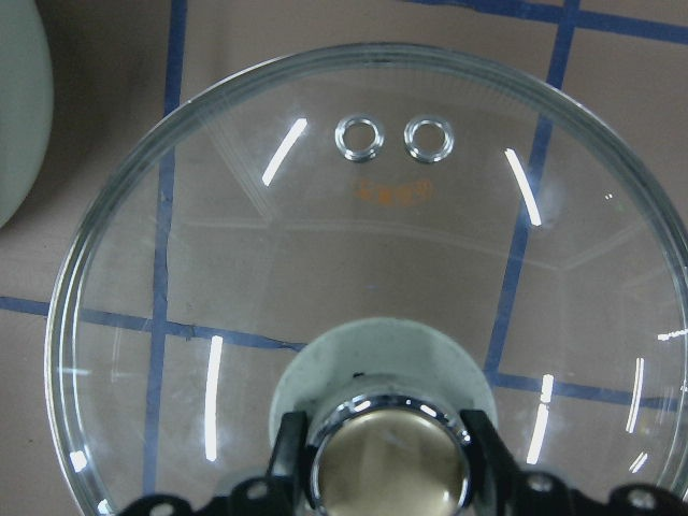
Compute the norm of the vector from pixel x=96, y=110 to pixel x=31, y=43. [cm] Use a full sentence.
distance from pixel x=96, y=110 to pixel x=31, y=43 is roughly 5.3 cm
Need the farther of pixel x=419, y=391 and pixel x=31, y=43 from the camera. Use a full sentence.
Between pixel x=419, y=391 and pixel x=31, y=43, the object deeper in the scene is pixel x=31, y=43.
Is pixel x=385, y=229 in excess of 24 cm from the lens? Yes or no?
Yes.
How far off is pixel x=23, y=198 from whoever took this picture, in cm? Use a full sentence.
Pixel x=23, y=198 appears at a camera distance of 30.9 cm.
